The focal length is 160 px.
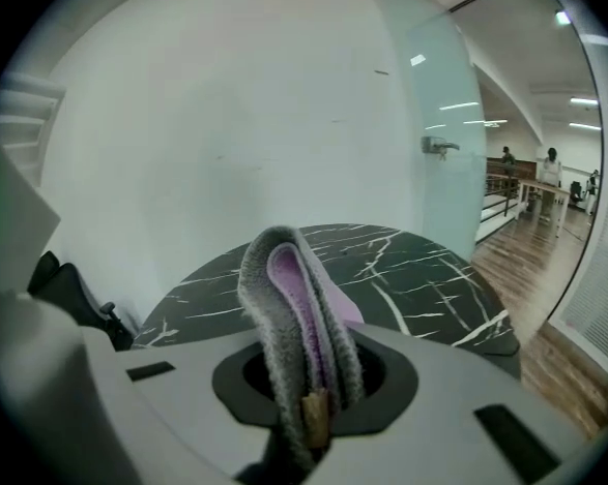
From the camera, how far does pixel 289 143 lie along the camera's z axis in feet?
1.805

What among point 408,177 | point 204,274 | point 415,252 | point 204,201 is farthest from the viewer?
point 408,177

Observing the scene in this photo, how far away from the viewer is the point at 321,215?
0.659 metres

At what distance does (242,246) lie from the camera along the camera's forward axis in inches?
23.93

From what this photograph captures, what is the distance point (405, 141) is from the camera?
594 mm

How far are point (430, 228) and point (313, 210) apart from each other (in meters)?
0.580

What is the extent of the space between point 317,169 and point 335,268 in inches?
17.15

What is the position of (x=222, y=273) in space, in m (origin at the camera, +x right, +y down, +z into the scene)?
(-0.242, 0.091, 0.434)

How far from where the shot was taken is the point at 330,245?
0.462 m

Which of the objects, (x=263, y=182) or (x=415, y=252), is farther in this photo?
(x=263, y=182)

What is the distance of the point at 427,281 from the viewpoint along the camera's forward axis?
238 millimetres

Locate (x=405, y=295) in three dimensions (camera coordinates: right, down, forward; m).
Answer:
(0.173, 0.091, 0.228)

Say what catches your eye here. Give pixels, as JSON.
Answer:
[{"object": "folded purple cloth", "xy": [292, 290]}]

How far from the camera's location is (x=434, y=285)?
223mm

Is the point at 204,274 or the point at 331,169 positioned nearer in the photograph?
the point at 204,274

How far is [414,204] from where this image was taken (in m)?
0.651

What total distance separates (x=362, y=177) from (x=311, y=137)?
275 mm

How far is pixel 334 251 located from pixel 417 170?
60.0cm
